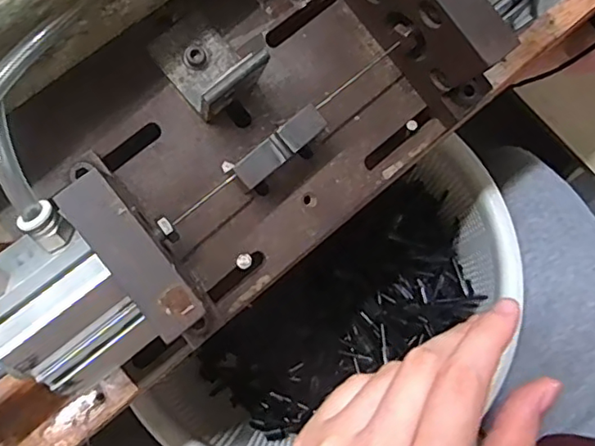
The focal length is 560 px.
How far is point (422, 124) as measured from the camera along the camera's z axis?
1.016ft

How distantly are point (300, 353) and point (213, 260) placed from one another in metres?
0.248

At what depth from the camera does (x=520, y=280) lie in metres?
0.484

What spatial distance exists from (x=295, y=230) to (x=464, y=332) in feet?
0.340

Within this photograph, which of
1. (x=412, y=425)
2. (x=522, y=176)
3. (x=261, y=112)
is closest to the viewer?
(x=412, y=425)

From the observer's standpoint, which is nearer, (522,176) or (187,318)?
(187,318)

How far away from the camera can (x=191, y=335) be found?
267 millimetres

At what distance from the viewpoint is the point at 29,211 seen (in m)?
0.211

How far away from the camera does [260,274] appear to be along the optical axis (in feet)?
0.960

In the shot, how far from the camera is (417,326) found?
18.96 inches

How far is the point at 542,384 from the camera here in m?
0.222

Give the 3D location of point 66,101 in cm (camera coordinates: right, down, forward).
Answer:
(-11.8, -6.3, 28.0)

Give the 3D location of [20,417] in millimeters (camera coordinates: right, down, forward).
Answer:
(-142, 98, 296)

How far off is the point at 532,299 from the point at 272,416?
0.256 metres

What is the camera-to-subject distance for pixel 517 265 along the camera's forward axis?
0.487m

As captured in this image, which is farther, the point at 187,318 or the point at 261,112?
the point at 261,112

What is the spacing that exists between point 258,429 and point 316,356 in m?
0.099

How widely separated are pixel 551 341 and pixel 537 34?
0.785 feet

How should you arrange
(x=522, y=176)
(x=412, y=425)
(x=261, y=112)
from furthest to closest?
1. (x=522, y=176)
2. (x=261, y=112)
3. (x=412, y=425)

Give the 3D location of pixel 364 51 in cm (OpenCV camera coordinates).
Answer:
(3.7, -9.5, 30.2)

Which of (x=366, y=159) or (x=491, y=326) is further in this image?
(x=366, y=159)

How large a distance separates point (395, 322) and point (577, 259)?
161mm

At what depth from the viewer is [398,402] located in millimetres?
215
